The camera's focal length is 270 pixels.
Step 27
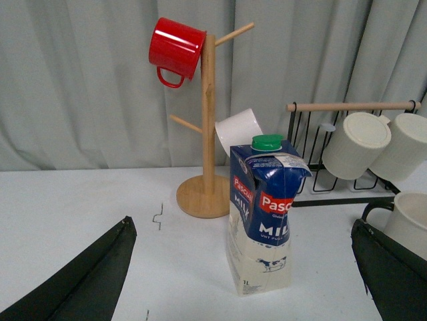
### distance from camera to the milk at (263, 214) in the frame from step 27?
From where the picture was taken, the milk at (263, 214) in the frame from step 27 is about 10.0 inches away.

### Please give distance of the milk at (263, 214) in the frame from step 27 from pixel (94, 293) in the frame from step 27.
distance from the milk at (263, 214) in the frame from step 27 to pixel (94, 293) in the frame from step 27 is roughly 7.8 inches

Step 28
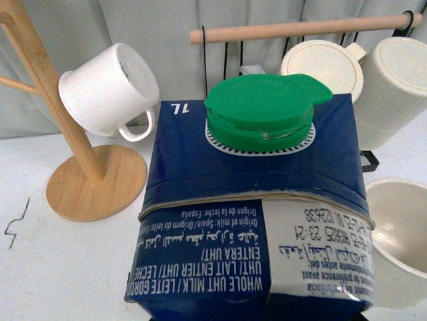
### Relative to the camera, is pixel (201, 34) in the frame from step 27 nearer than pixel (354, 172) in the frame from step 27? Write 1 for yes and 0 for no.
1

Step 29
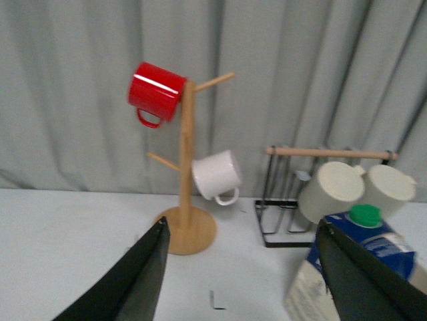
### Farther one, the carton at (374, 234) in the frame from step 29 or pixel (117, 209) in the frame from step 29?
From the camera's viewpoint, the farther of the carton at (374, 234) in the frame from step 29 and pixel (117, 209) in the frame from step 29 is pixel (117, 209) in the frame from step 29.

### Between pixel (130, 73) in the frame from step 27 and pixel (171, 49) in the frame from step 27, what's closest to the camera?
Of the two, pixel (130, 73) in the frame from step 27 and pixel (171, 49) in the frame from step 27, the one nearest the camera is pixel (171, 49) in the frame from step 27.

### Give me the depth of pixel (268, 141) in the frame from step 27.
Looking through the camera, pixel (268, 141) in the frame from step 27 is about 10.7 inches away.

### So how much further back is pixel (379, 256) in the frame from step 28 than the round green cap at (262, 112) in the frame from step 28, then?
The additional distance from the camera to pixel (379, 256) in the frame from step 28, beyond the round green cap at (262, 112) in the frame from step 28, is 4.8 inches.

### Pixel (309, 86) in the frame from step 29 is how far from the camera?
The estimated depth of pixel (309, 86) in the frame from step 29 from the camera is 18.7 inches.

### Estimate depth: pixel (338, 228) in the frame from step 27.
Relative to the camera, pixel (338, 228) in the frame from step 27 sits at a depth of 17.8 inches.

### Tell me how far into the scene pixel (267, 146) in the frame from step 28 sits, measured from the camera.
Relative to the camera, pixel (267, 146) in the frame from step 28 sits at a depth of 2.9 inches.

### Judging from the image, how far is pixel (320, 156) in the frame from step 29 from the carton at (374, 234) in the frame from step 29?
The 3D distance between pixel (320, 156) in the frame from step 29 and the carton at (374, 234) in the frame from step 29 comes to 8.7 inches.

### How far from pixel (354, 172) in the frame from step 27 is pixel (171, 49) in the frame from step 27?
The 3D distance between pixel (171, 49) in the frame from step 27 and pixel (354, 172) in the frame from step 27 comes to 14.0 inches.

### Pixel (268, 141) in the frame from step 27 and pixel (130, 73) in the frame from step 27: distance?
A straight line from pixel (268, 141) in the frame from step 27 to pixel (130, 73) in the frame from step 27 would be 12.6 inches long.

